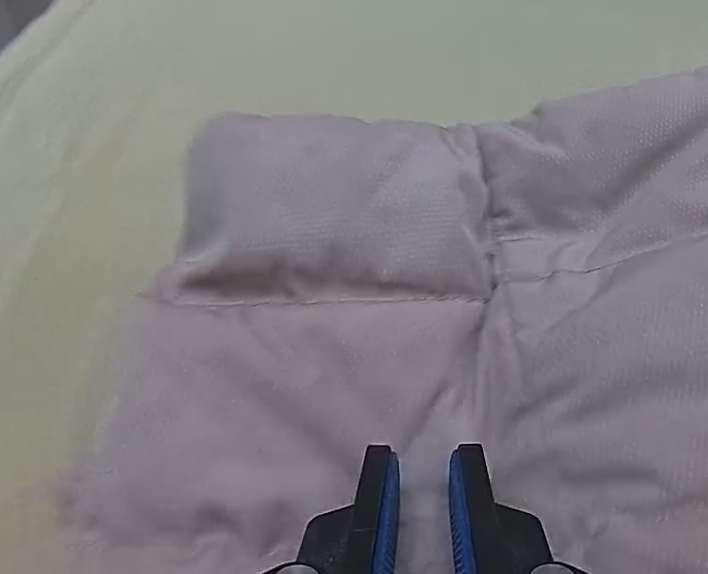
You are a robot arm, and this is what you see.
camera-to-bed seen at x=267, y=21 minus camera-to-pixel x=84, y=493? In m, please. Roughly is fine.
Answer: 0.24
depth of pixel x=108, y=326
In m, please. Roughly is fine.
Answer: 0.20
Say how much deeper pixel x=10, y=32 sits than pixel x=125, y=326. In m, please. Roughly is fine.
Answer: 1.51
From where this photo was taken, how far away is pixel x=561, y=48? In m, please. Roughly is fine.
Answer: 0.31
